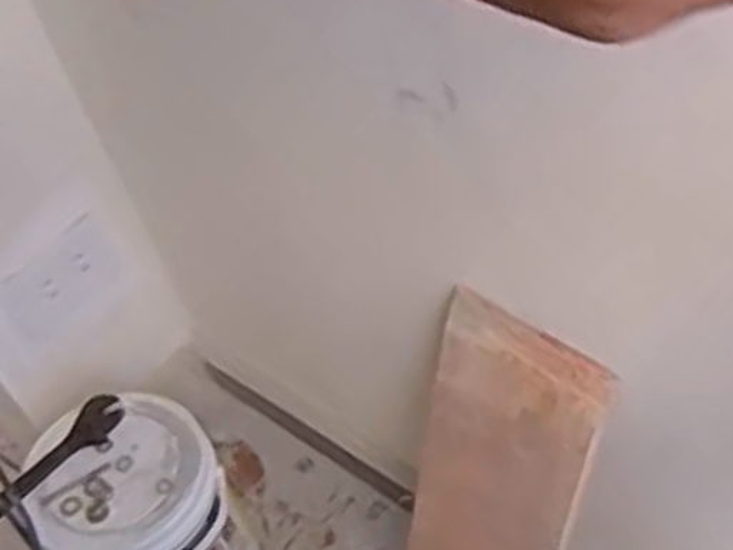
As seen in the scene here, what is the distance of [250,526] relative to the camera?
1178 millimetres

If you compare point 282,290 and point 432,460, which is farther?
point 282,290

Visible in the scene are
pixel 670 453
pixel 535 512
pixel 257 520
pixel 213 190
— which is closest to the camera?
pixel 670 453

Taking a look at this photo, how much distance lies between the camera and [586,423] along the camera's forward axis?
2.325 ft

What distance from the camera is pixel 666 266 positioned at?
60.6 cm

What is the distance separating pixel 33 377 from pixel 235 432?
0.744ft

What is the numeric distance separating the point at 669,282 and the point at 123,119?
528mm

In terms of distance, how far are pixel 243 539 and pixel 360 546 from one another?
130 millimetres

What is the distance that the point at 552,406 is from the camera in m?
0.729

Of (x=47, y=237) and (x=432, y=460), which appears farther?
(x=47, y=237)

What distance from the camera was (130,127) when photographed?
969 mm

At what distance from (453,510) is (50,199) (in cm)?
44.9

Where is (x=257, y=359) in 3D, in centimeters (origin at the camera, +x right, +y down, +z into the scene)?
(-10.3, 8.2, 105.8)

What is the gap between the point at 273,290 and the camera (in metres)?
1.004

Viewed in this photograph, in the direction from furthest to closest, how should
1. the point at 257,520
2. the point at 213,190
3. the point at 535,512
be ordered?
the point at 257,520, the point at 213,190, the point at 535,512

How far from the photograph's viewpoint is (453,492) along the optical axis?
2.821ft

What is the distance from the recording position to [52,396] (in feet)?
3.772

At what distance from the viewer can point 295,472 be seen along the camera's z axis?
1.186m

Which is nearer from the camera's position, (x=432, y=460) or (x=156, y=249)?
(x=432, y=460)

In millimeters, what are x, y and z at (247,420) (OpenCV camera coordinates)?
(-131, 164, 1226)

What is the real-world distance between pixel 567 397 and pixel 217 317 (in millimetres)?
441

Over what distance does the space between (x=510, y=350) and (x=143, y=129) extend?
40.4 centimetres

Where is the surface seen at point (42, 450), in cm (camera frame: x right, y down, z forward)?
(-29.8, 16.5, 104.4)
